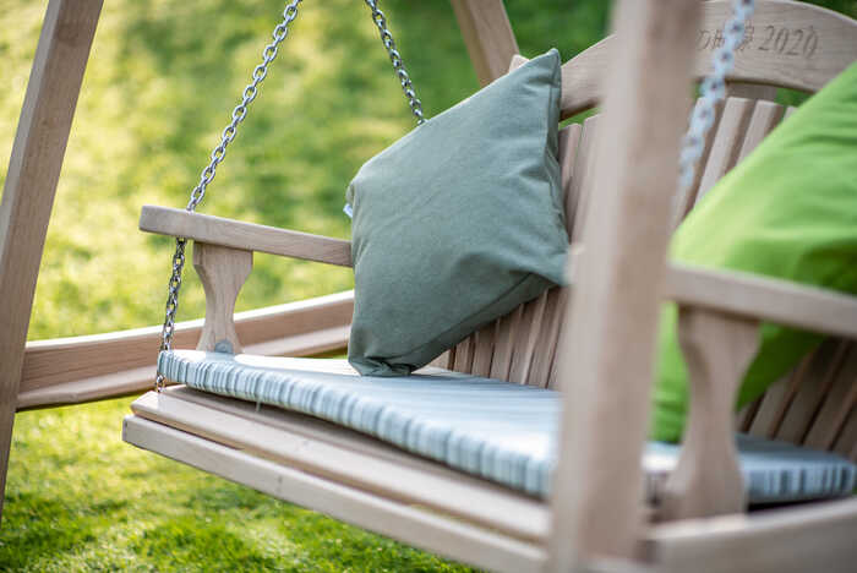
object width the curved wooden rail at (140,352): 0.1 m.
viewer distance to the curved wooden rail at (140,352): 2.5 m.
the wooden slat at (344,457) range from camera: 1.8 m.
